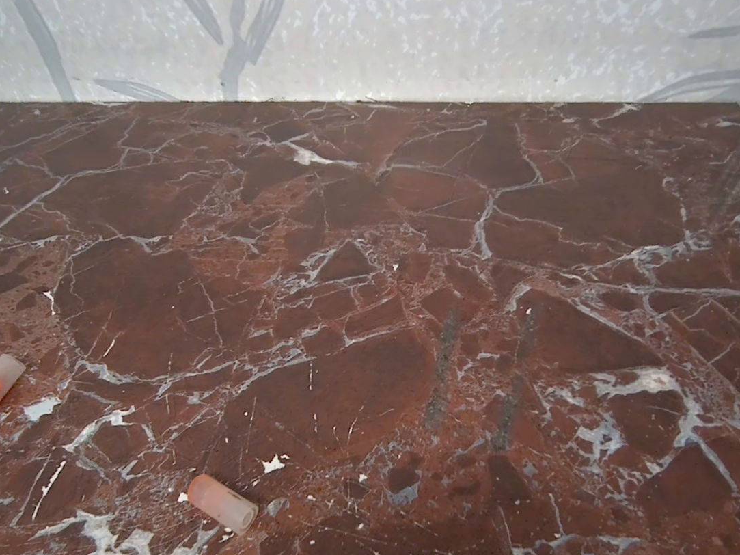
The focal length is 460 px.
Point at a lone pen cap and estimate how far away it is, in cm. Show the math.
Location: (221, 502)
Opposite edges: (190, 484), (251, 523)
Size in pixels = √((251 - 190)² + (523 - 484)²) = 72 px
Real size ≈ 3.8 cm
Depth = focal length · real size / size in pixels = 460 · 3.8 / 72 = 24.3 cm
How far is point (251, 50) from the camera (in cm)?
51.4
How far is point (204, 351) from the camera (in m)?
0.31
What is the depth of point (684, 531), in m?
0.23
